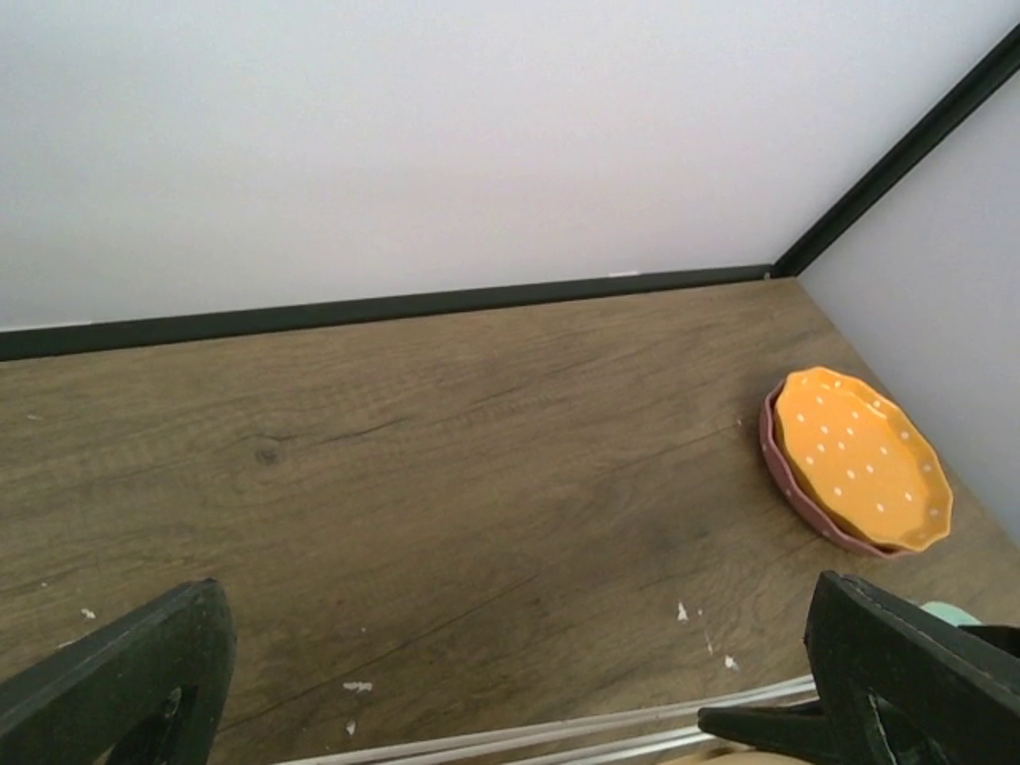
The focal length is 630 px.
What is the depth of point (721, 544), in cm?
50.0
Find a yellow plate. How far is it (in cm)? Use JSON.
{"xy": [851, 445], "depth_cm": 61.2}
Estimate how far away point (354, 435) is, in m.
0.414
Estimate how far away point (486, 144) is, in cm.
44.5
